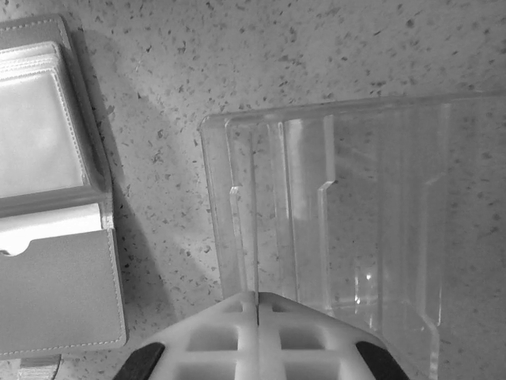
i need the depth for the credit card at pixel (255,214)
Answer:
roughly 6.2 inches
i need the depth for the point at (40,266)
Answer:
roughly 6.0 inches
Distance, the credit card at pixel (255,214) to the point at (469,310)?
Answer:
roughly 5.1 inches
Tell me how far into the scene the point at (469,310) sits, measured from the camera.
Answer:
roughly 6.6 inches
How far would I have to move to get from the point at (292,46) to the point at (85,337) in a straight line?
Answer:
roughly 6.7 inches
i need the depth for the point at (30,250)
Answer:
roughly 6.0 inches
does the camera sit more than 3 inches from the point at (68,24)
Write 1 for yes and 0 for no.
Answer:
1
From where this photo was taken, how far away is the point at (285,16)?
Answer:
roughly 5.4 inches
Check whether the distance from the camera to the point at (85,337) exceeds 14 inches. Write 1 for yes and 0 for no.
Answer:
0
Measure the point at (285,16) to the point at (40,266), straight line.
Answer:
roughly 6.6 inches
